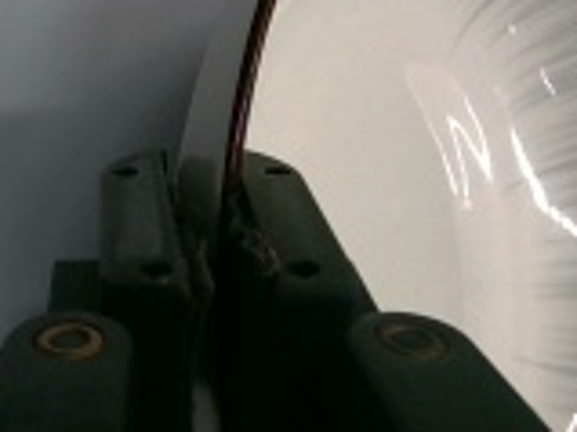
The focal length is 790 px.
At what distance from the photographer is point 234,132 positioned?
9.4cm

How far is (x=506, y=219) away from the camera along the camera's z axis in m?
0.224

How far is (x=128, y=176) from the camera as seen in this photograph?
106mm

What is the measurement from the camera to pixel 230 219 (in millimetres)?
92

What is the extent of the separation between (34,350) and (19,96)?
0.078m

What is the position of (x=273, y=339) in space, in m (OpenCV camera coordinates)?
(-0.002, 0.012, 0.080)

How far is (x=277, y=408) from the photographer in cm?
8.2

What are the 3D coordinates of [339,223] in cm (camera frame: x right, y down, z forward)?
(1.0, 0.2, 18.5)

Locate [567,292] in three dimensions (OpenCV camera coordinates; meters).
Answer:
(0.071, 0.020, 0.228)

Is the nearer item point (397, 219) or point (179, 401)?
point (179, 401)

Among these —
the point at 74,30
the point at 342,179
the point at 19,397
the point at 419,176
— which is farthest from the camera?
the point at 419,176

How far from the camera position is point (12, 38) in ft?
0.442

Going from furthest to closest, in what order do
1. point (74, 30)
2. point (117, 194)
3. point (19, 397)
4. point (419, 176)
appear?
point (419, 176) → point (74, 30) → point (117, 194) → point (19, 397)

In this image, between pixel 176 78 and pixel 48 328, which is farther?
pixel 176 78

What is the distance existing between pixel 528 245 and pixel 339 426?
0.159m

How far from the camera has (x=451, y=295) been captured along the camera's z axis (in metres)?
0.214

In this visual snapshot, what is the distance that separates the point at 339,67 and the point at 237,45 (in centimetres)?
8.4

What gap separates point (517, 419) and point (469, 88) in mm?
156

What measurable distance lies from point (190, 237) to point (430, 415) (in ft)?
0.128

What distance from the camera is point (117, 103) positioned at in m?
0.150

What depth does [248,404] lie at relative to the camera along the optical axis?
0.266ft

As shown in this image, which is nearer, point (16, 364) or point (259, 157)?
point (16, 364)
